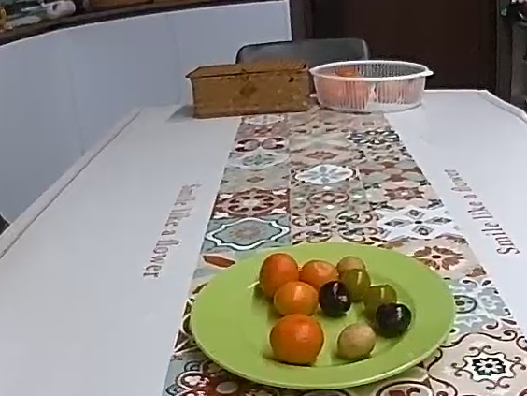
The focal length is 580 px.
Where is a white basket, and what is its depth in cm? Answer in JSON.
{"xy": [371, 84], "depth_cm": 110.2}
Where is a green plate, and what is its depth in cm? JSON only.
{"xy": [235, 340], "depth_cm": 45.1}
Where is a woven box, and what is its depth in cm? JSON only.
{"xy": [249, 89], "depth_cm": 117.2}
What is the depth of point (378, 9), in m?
2.390
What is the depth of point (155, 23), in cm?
198.6
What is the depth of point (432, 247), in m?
0.592
